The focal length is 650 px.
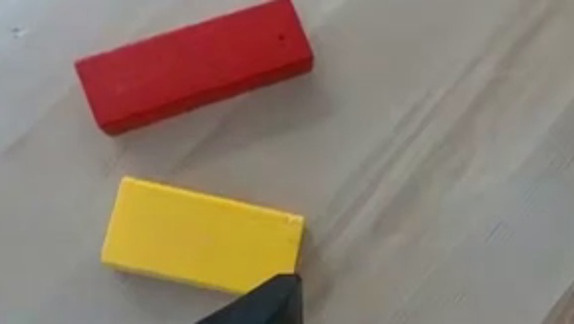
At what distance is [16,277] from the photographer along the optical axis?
226 millimetres

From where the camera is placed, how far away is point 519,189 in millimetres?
232

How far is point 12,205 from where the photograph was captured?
0.23 meters

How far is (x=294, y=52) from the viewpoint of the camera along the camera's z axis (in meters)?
0.23

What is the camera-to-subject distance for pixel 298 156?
0.23 metres

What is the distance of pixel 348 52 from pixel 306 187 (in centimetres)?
5.4

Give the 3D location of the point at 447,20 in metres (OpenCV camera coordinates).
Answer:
(0.063, -0.055, 0.247)

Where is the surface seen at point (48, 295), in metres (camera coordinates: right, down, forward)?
(-0.077, 0.044, 0.224)

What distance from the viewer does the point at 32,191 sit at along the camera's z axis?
0.761 feet

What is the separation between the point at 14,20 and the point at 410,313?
17.3 centimetres

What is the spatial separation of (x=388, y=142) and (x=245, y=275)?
0.234 ft

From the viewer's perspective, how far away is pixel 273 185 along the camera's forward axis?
0.23m

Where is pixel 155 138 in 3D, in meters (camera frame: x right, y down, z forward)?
(-0.044, -0.008, 0.236)

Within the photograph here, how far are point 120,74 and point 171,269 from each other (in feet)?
0.22

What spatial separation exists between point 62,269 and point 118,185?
3.3cm

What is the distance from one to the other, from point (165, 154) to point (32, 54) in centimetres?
5.8

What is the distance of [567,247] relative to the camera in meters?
0.23

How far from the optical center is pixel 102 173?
233mm
